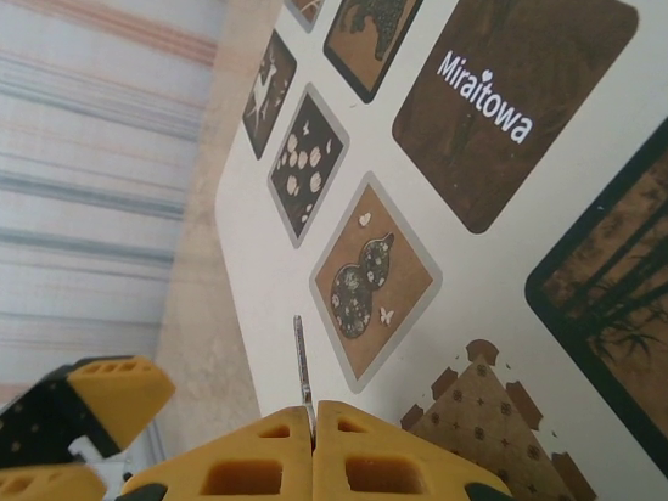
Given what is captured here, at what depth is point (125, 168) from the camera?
2.117 ft

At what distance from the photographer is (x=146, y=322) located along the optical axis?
71.5cm

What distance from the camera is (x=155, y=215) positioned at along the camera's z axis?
2.228 ft

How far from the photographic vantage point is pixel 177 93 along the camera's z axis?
2.133ft

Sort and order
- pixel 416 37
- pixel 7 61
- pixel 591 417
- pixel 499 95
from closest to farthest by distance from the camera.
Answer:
pixel 591 417 < pixel 499 95 < pixel 416 37 < pixel 7 61

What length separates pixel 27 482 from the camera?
192 mm

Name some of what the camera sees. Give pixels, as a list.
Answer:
- key [302,362]

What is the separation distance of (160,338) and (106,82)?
0.35 meters

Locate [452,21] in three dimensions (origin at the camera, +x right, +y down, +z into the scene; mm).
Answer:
(24, -46, 97)

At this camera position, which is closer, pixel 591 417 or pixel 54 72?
pixel 591 417

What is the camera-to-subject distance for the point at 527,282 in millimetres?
74

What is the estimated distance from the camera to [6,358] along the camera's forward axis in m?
0.64

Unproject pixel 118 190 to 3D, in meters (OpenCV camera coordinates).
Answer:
(-0.298, -0.083, 0.648)

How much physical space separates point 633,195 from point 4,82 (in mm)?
687

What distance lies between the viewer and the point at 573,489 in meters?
0.06

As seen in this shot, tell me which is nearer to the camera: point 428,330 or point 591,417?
point 591,417

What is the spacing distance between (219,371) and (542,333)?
39.9 cm

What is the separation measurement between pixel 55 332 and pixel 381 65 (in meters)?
0.70
